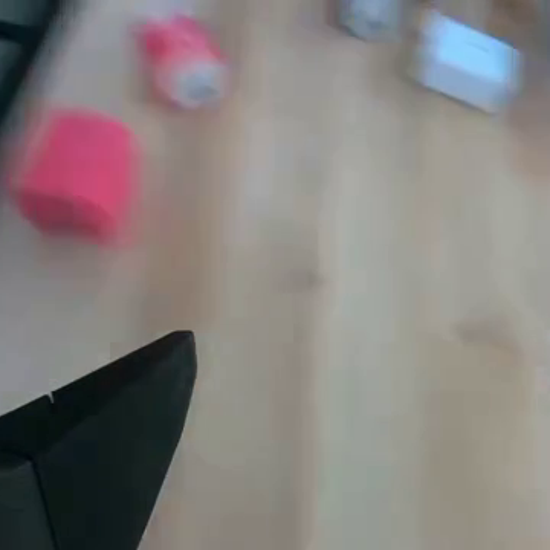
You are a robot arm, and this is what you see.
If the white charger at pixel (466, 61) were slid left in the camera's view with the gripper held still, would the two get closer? Yes.
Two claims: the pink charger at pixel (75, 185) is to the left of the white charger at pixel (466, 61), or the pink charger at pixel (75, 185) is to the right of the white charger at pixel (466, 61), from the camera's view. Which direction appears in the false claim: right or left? Right.
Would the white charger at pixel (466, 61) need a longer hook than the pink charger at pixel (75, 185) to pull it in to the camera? Yes.
